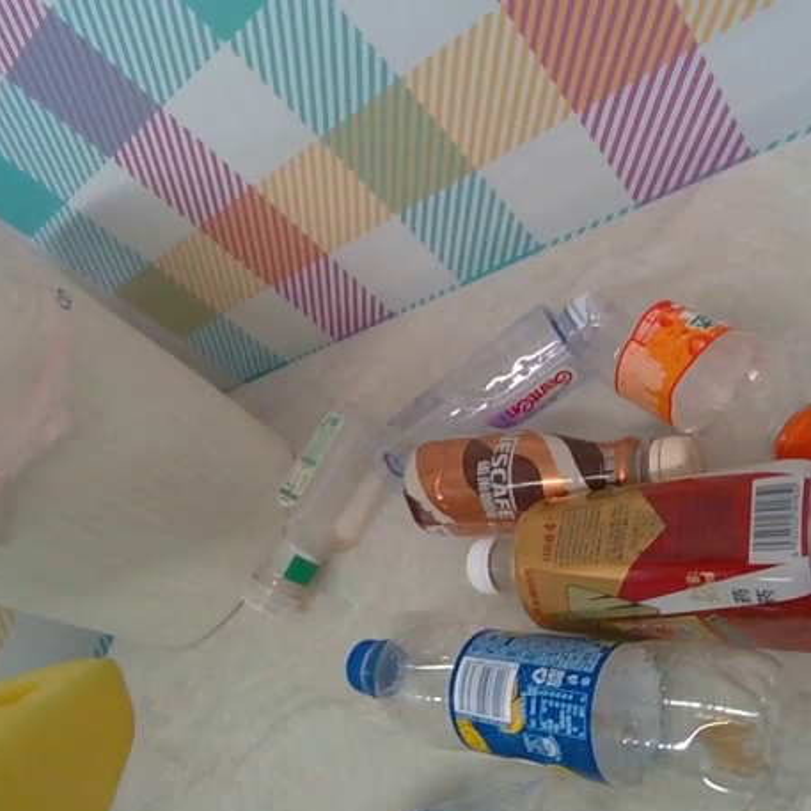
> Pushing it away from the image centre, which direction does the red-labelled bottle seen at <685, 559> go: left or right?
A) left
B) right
B) right
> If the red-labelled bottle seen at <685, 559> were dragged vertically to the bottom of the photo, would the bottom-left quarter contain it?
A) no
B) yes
A) no
